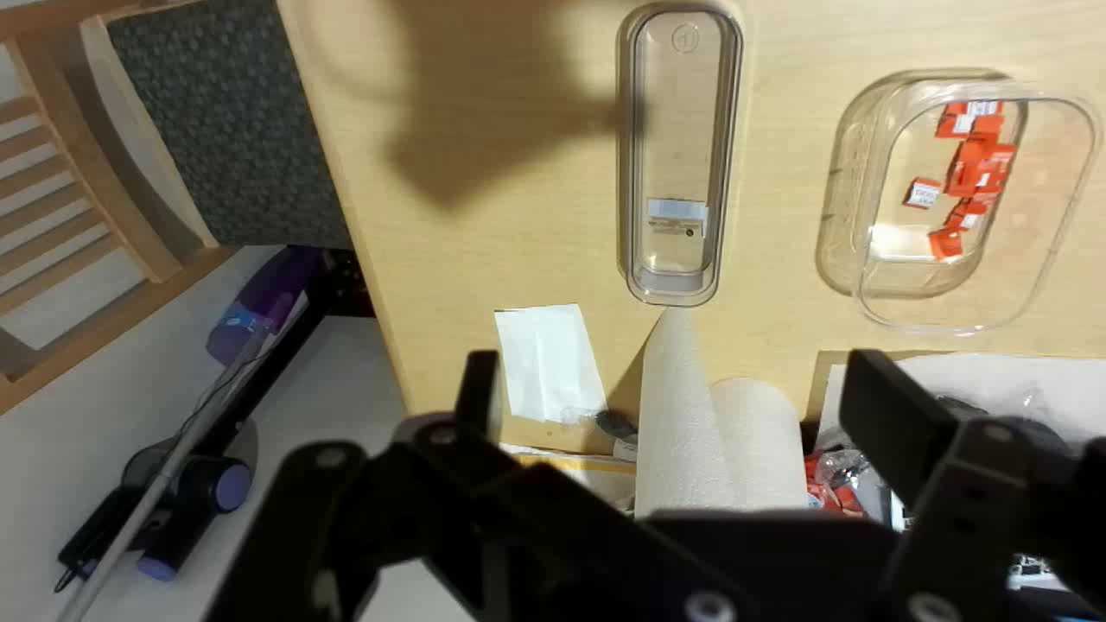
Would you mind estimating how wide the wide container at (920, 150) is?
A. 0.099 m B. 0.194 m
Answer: B
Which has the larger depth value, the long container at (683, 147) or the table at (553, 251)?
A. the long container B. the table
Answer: B
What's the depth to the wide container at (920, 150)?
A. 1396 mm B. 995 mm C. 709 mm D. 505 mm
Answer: D
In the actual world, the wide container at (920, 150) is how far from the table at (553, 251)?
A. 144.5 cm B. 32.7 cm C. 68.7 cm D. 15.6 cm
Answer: B
